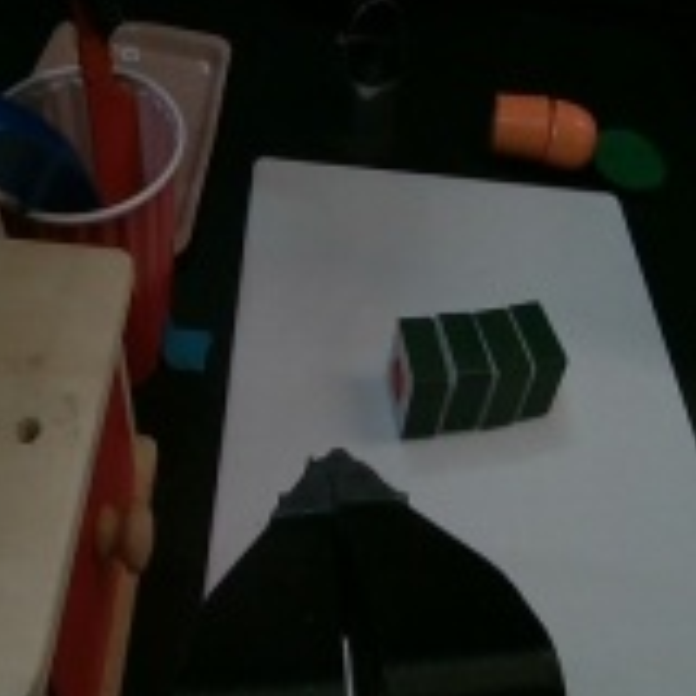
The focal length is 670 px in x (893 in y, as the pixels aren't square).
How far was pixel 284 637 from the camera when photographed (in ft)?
0.277

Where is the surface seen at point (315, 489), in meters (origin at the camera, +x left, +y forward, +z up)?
(0.006, 0.124, -0.020)

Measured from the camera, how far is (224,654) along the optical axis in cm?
7.8

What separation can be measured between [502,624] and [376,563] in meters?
0.021

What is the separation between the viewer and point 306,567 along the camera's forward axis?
0.325 ft

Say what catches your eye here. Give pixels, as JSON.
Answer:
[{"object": "dark green sushi roll", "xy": [480, 367]}, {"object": "white cutting board", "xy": [606, 654]}]

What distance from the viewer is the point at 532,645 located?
75 mm

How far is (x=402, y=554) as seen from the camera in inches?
3.79

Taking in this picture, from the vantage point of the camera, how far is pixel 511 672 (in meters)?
0.072

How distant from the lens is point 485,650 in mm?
74

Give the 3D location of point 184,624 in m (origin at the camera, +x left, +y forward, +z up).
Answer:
(0.021, 0.082, -0.026)

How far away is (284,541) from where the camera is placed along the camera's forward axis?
10.4 cm
